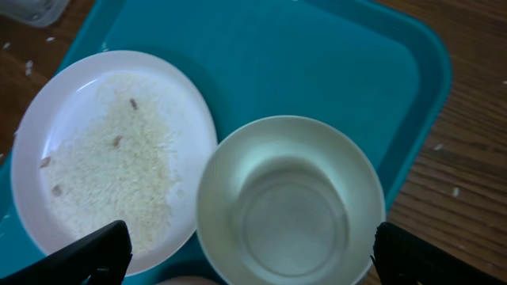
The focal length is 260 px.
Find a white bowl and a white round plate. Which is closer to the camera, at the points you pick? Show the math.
White bowl: pixel (291, 212), depth ≈ 20.2 cm
White round plate: pixel (64, 108), depth ≈ 23.8 cm
Comparison: 20.2 < 23.8
Answer: white bowl
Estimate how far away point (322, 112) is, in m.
0.212
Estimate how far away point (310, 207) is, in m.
0.200
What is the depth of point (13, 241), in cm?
24.0
